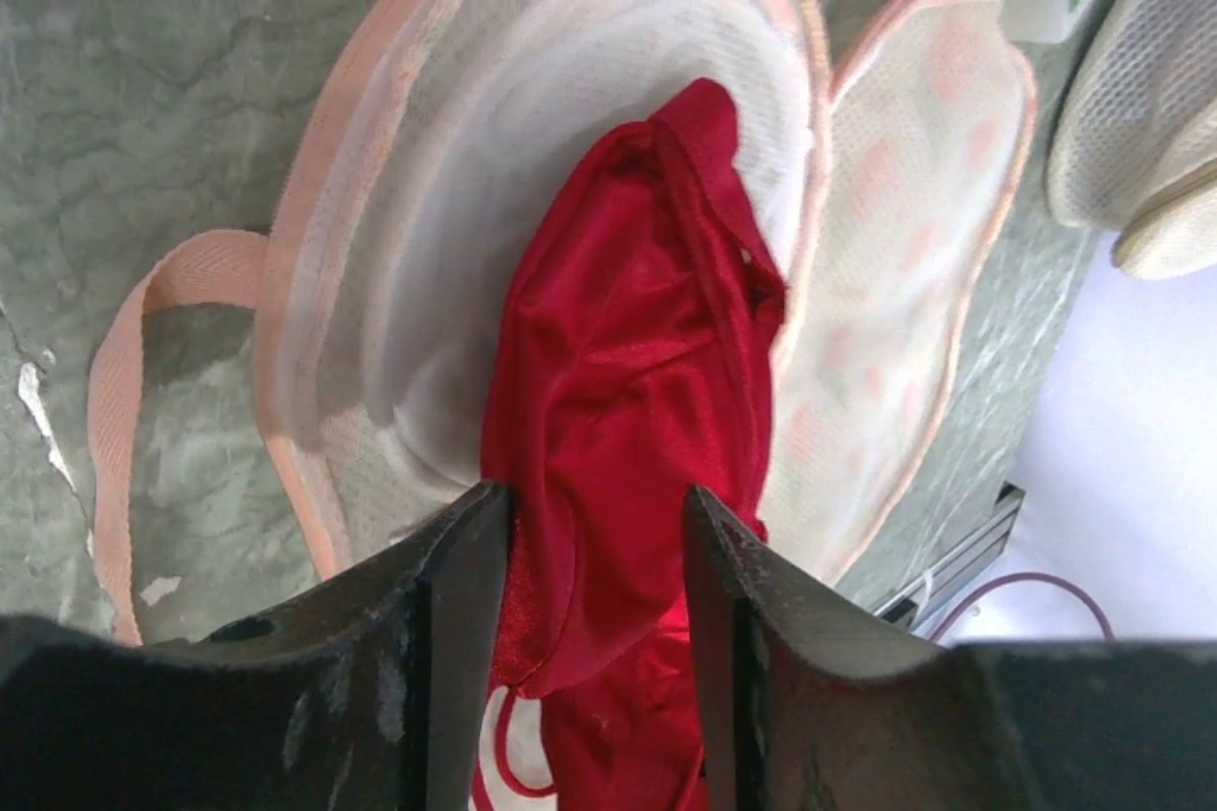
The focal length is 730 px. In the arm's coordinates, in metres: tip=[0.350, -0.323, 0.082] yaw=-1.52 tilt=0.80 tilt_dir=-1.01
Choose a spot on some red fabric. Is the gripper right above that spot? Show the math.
Red fabric: at (627, 406)
Where the gripper would land: (498, 427)
Offset right in the picture: about 0.040 m
Offset up in the picture: about -0.008 m, after correcting for the viewing angle (in raw pixels, the point is above the landing spot)
Picture right, in the arm's axes = (cos(yaw), sin(yaw)) = (cos(-1.52), sin(-1.52)) = (0.051, -0.999)
Picture up, in the arm's axes = (-sin(yaw), cos(yaw)) = (0.999, 0.051)
Move = offset right * picture right + offset up * picture up = 0.040 * (0.051, -0.999) + (-0.008) * (0.999, 0.051) = (-0.006, -0.040) m
Target = tip + move = (0.350, -0.323) + (-0.006, -0.040) = (0.344, -0.363) m
Distance to move = sqrt((-0.006)^2 + (-0.040)^2) = 0.040 m
Lined up (within 0.02 m)? 0.040 >= 0.02, so no
